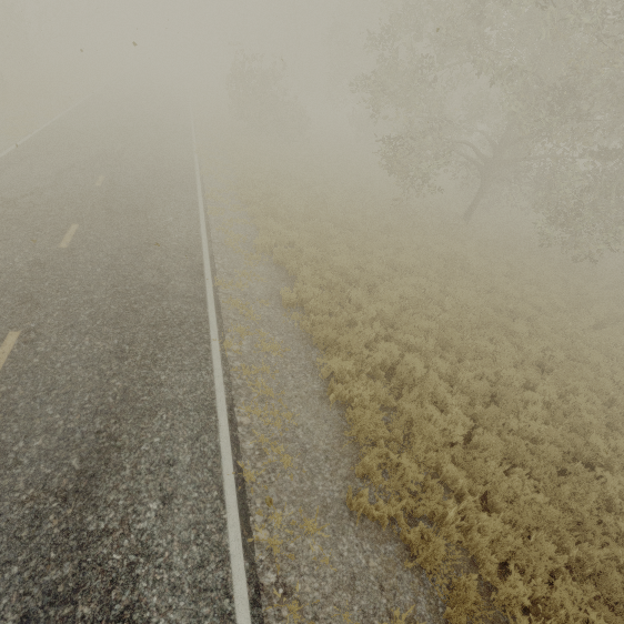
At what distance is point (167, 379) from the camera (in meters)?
6.78

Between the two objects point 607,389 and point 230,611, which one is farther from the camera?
point 607,389

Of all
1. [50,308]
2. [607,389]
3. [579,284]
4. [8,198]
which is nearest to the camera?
[50,308]

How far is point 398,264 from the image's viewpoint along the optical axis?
44.8ft

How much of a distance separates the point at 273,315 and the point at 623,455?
8.58m

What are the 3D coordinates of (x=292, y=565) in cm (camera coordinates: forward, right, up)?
(492, -26, -348)

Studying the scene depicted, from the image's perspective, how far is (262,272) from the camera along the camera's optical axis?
11244 mm

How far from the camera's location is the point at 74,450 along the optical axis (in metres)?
5.31

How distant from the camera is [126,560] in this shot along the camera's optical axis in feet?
14.5

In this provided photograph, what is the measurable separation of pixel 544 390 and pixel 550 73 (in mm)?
15618

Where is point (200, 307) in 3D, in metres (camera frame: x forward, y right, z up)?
(8.85, -2.75, 0.13)

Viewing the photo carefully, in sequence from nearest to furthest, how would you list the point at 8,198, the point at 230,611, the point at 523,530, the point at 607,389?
the point at 230,611, the point at 523,530, the point at 607,389, the point at 8,198

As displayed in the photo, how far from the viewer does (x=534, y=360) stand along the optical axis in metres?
10.1

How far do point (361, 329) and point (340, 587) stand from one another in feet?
18.3

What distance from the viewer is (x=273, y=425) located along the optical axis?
22.0ft

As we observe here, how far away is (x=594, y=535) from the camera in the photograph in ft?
20.9

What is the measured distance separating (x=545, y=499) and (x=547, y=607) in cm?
174

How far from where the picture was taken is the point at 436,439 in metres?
6.67

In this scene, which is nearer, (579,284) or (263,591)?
(263,591)

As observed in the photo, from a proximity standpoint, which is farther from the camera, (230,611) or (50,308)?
(50,308)

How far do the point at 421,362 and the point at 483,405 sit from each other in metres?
1.85
